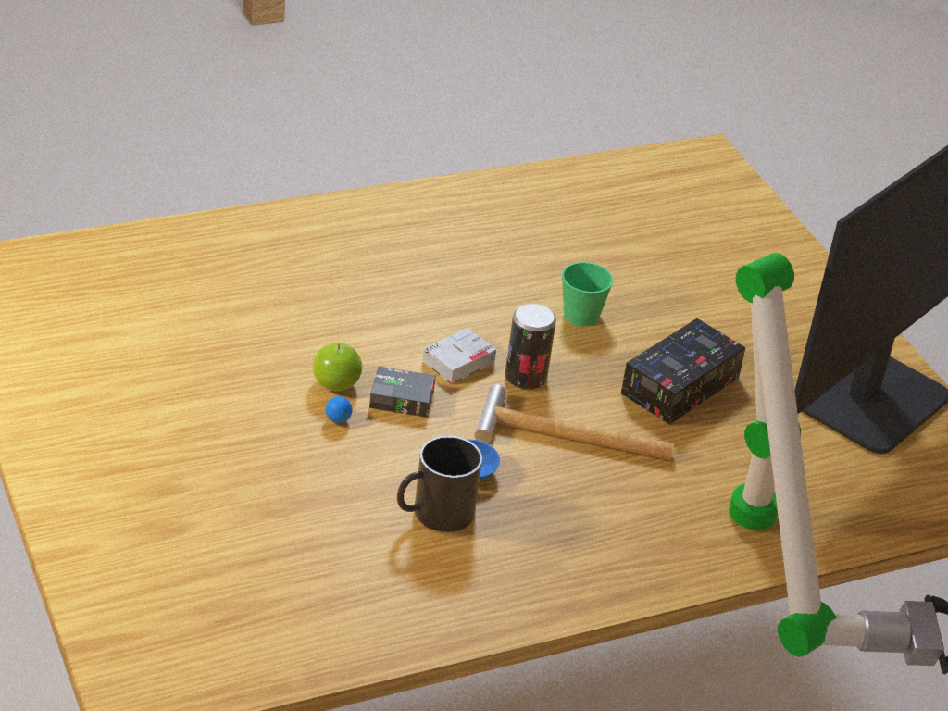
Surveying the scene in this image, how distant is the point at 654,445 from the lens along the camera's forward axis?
2996mm

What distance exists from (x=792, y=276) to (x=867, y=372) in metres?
0.442

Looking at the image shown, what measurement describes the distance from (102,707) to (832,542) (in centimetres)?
106.3

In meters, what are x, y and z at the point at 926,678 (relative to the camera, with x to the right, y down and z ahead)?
(0.878, 0.626, 3.923)

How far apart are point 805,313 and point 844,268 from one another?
1.812 ft

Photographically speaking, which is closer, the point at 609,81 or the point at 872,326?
the point at 872,326

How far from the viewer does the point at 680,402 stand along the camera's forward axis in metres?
3.064

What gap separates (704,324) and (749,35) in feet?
9.436

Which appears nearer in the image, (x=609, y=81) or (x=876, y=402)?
(x=876, y=402)

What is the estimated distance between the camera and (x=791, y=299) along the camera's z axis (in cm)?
336.2

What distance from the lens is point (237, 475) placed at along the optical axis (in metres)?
2.892

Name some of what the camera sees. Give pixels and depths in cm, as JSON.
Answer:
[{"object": "box", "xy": [402, 392], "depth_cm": 302.9}, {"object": "can", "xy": [530, 346], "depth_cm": 305.1}]

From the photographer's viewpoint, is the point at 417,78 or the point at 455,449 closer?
the point at 455,449

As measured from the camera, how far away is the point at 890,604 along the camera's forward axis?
4075 mm

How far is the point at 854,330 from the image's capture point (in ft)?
9.635

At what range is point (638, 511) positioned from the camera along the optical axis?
114.74 inches

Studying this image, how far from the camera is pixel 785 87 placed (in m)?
5.665

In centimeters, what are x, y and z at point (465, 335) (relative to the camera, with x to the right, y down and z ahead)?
(-1.4, -3.1, 315.3)
